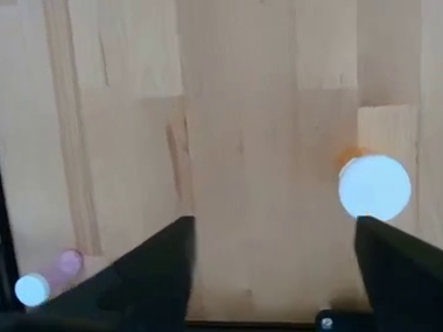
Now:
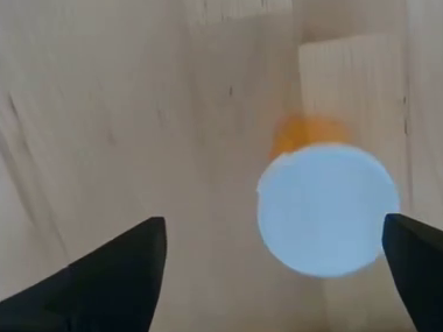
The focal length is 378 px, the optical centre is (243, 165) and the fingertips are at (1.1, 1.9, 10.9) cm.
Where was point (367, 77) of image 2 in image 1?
[396, 129]
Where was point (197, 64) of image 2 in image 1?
[299, 111]
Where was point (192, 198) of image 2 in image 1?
[282, 190]
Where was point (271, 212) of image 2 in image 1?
[348, 193]
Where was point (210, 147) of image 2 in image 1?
[299, 160]
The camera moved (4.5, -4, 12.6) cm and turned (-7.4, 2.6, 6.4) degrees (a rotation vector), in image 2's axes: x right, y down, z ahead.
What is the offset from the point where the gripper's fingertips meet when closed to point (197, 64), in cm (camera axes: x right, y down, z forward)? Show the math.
In image 1: (299, 111)
Lens distortion: small
Corrected for the turn = (299, 111) rotated by (7.4, -2.6, -6.4) degrees = (274, 55)
Disparity in x = 274 - 197 = 77 px
Pixels from centre = 274 - 243 = 31 px
Depth = (focal length * move right - pixels from centre * move ahead) / disparity = (378 * 4.5 - 31 * 12.6) / 77 = (1701 - 390.6) / 77 = 1310.4 / 77 = 17.0 cm
Right of the camera = (x - centre x) * depth / focal length = (197 - 243) * 17.0 / 378 = -2.1 cm
Down from the camera = (y - centre y) * depth / focal length = (64 - 165) * 17.0 / 378 = -4.5 cm
From the fingertips = (right, down, depth) - fingertips = (-2.1, -4.5, 17.0) - (1.1, 1.9, 10.9) = (-3.2, -6.4, 6.1) cm
Is that point where the fingertips would close? no
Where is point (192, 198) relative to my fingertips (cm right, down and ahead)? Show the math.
In image 1: (282, 190)
Lens distortion: small
Corrected for the turn = (282, 190) rotated by (7.4, -2.6, -6.4) degrees = (265, 138)
Disparity in x = 265 - 192 = 73 px
Pixels from centre = 265 - 243 = 22 px
Depth = (focal length * move right - pixels from centre * move ahead) / disparity = (378 * 4.5 - 22 * 12.6) / 73 = (1701 - 277.2) / 73 = 1423.8 / 73 = 19.5 cm
Right of the camera = (x - centre x) * depth / focal length = (192 - 243) * 19.5 / 378 = -2.6 cm
Down from the camera = (y - centre y) * depth / focal length = (198 - 165) * 19.5 / 378 = 1.7 cm
From the fingertips = (right, down, depth) - fingertips = (-2.6, 1.7, 19.5) - (1.1, 1.9, 10.9) = (-3.7, -0.2, 8.6) cm
Is that point where the fingertips would close? no
